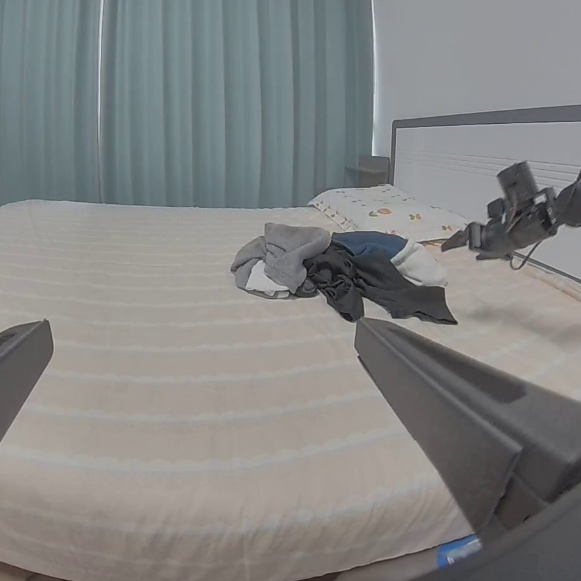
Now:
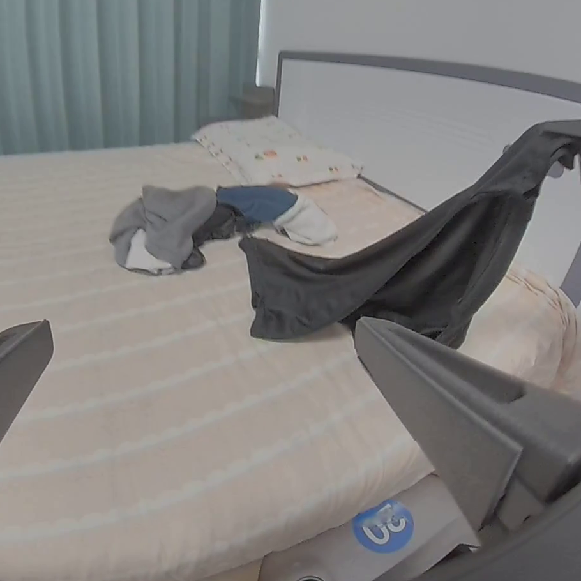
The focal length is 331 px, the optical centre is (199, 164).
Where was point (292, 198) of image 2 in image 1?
[402, 242]
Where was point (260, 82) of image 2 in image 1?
[375, 153]
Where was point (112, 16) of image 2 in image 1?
[238, 91]
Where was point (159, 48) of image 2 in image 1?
[280, 120]
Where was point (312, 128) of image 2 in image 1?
[426, 192]
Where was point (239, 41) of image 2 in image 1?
[354, 114]
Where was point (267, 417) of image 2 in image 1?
[366, 410]
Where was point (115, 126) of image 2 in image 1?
[237, 190]
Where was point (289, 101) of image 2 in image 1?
[403, 168]
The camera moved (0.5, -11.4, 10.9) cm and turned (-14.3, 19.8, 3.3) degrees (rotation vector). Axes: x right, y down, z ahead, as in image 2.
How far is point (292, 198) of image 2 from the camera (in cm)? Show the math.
In image 1: (402, 242)
Lens distortion: too large to triangulate
Depth ≈ 77.5 cm
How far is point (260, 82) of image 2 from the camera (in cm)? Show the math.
In image 1: (375, 153)
Lens distortion: too large to triangulate
Depth ≈ 192.9 cm
